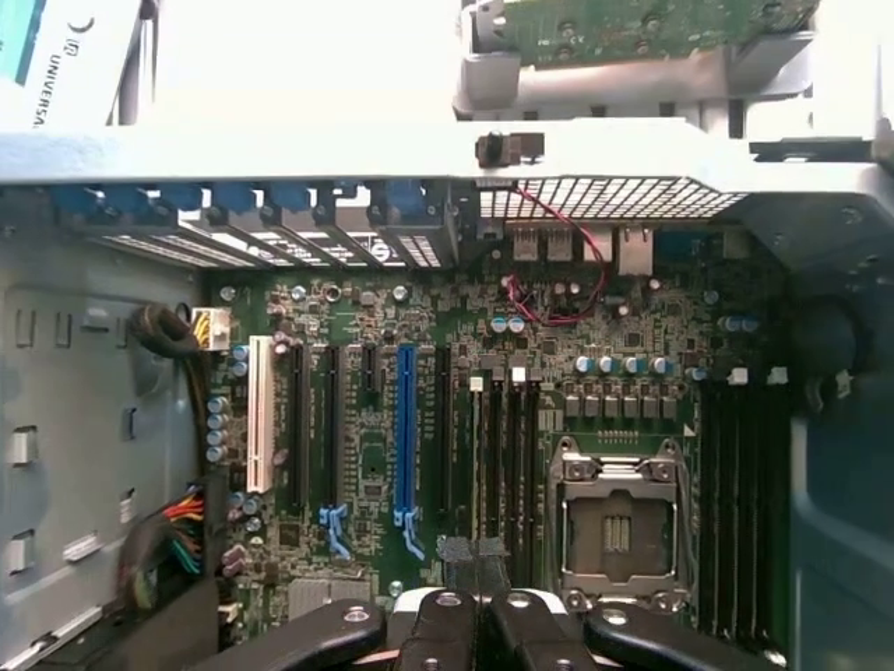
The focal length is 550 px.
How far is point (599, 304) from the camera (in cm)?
30.4
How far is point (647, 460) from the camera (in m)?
0.30
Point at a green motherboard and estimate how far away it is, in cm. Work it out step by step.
Location: (426, 406)
Edge pixels: (228, 438), (768, 438)
Size in the image = 768 - 228 = 540 px
True size: about 30.1 cm
Depth = focal length * true size / size in the image = 550 * 30.1 / 540 = 30.7 cm
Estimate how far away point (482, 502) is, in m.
0.30
